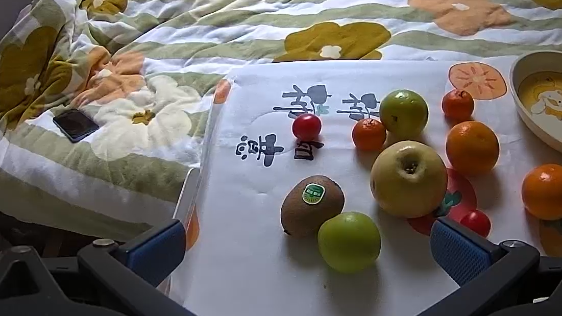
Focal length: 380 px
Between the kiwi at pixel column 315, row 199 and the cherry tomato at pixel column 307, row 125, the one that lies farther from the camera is the cherry tomato.
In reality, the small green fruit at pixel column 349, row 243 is 5.1 cm wide.
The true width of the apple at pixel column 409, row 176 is 7.0 cm.
